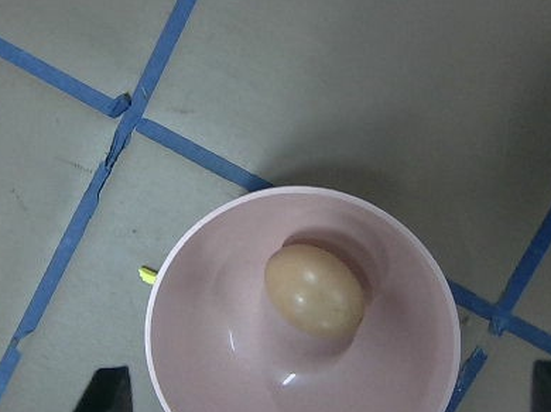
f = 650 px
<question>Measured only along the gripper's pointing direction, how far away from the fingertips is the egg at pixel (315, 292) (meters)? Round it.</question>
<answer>0.17</answer>
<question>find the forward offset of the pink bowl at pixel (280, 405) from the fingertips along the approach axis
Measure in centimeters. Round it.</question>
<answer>19</answer>
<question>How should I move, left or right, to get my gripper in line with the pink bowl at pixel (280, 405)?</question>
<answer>left</answer>
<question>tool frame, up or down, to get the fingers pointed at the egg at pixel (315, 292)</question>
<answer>down</answer>
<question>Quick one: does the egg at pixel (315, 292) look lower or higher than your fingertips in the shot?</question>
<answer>higher</answer>
